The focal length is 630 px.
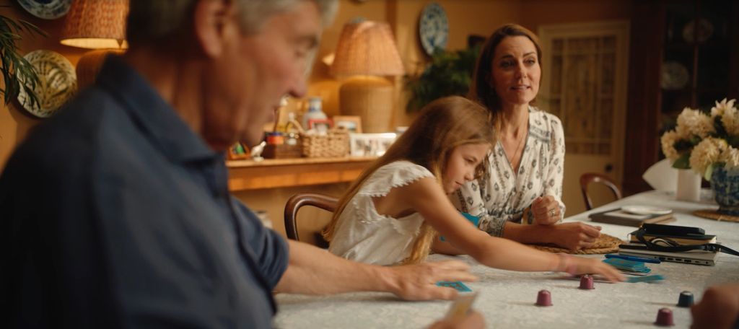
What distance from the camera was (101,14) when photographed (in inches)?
106

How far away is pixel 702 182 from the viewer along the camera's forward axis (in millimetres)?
4332

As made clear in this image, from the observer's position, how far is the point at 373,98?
4.14 m

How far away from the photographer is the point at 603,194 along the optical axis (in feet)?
19.2

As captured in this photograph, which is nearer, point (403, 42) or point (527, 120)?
point (527, 120)

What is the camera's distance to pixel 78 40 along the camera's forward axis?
294 cm

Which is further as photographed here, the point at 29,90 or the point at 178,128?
the point at 29,90

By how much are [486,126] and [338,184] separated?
2.76 metres

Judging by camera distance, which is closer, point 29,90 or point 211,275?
point 211,275

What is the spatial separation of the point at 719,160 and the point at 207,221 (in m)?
2.36

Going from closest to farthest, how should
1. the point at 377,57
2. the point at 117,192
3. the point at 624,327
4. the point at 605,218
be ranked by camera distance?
the point at 117,192
the point at 624,327
the point at 605,218
the point at 377,57

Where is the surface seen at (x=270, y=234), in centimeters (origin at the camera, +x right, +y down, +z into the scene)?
(-18, 12, 112)

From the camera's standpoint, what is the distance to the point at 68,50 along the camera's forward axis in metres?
3.05

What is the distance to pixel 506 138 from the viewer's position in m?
2.32

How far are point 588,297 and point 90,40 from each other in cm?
258

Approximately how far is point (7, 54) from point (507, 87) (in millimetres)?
1855

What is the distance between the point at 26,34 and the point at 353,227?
212 centimetres

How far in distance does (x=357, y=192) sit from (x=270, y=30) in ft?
3.31

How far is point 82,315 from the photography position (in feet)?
2.01

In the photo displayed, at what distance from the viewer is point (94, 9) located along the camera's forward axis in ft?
8.81

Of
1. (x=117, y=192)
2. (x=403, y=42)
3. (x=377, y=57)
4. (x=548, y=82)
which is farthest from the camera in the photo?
(x=548, y=82)

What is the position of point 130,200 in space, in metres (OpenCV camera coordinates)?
(-0.24, 0.04, 0.63)

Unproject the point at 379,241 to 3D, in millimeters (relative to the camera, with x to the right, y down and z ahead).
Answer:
(28, 203, 1657)
